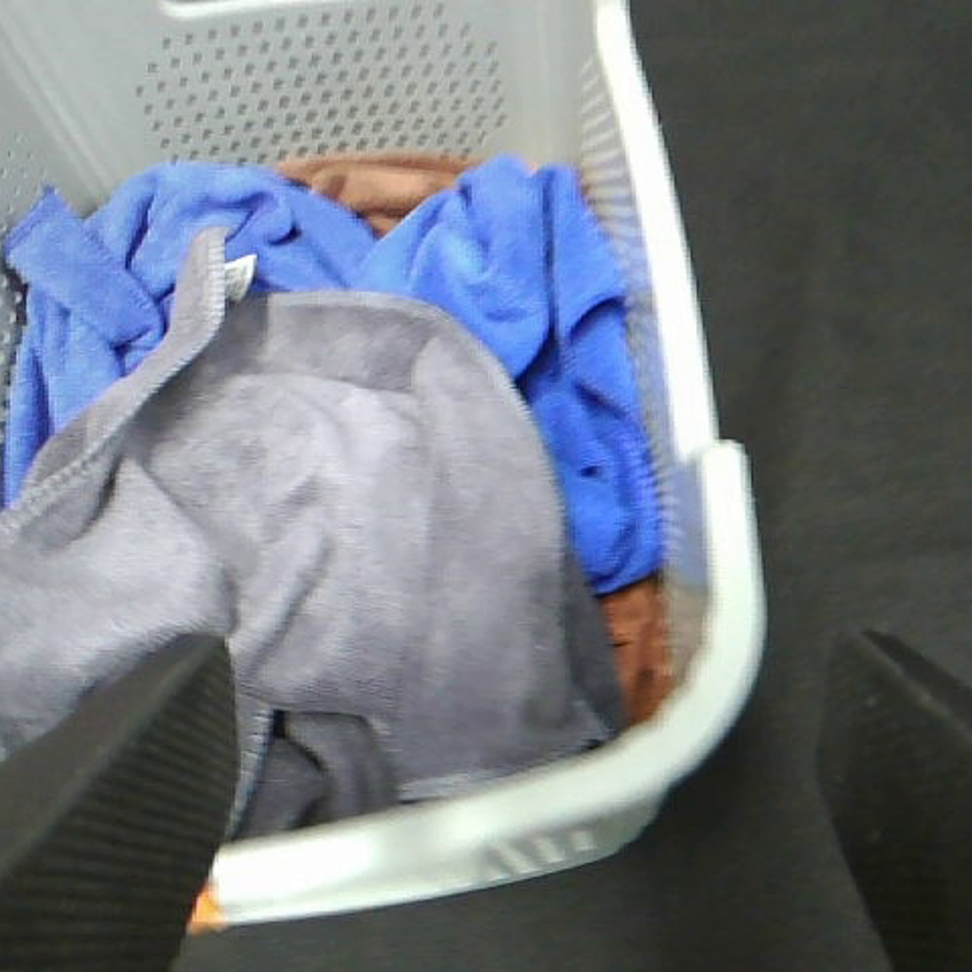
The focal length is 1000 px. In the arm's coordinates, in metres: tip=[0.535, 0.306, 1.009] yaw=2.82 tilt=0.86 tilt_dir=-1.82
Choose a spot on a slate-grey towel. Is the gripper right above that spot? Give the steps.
Slate-grey towel: pixel (329, 525)
Going straight down, the gripper lands at: (554, 810)
Gap right in the picture ~ -0.078 m
Gap up in the picture ~ 0.105 m
Picture right, in the arm's axes = (cos(yaw), sin(yaw)) = (cos(2.82), sin(2.82)) = (-0.949, 0.316)
Picture up, in the arm's axes = (-sin(yaw), cos(yaw)) = (-0.316, -0.949)
Move = gap right * picture right + gap up * picture up = -0.078 * (-0.949, 0.316) + 0.105 * (-0.316, -0.949) = (0.041, -0.124) m
New position = tip + move = (0.535, 0.306) + (0.041, -0.124) = (0.576, 0.182) m
Distance to move = sqrt(0.041**2 + (-0.124)**2) = 0.131 m
Lined up (within 0.02 m)? 0.131 >= 0.02, so no
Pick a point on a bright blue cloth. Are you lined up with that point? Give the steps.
Bright blue cloth: pixel (533, 306)
Going straight down, the gripper lands at: (554, 810)
Gap right in the picture ~ -0.010 m
Gap up in the picture ~ 0.207 m
Picture right, in the arm's axes = (cos(yaw), sin(yaw)) = (cos(2.82), sin(2.82)) = (-0.949, 0.316)
Picture up, in the arm's axes = (-sin(yaw), cos(yaw)) = (-0.316, -0.949)
Move = gap right * picture right + gap up * picture up = -0.010 * (-0.949, 0.316) + 0.207 * (-0.316, -0.949) = (-0.056, -0.200) m
New position = tip + move = (0.535, 0.306) + (-0.056, -0.200) = (0.479, 0.106) m
Distance to move = sqrt((-0.056)**2 + (-0.200)**2) = 0.208 m
Lined up (within 0.02 m)? 0.208 >= 0.02, so no
